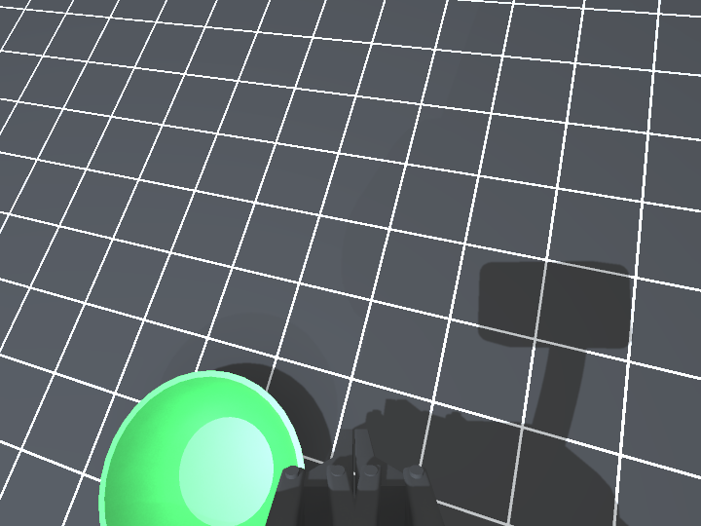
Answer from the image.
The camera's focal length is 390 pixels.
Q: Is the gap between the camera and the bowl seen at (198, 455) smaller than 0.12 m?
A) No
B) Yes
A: A) No
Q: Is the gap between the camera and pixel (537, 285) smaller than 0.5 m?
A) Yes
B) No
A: A) Yes
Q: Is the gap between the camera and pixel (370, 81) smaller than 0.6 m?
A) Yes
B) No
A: A) Yes
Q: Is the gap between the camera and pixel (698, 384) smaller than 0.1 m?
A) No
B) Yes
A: A) No
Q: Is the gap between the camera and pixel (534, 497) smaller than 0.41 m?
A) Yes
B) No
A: A) Yes
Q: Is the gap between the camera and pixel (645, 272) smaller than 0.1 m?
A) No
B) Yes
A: A) No
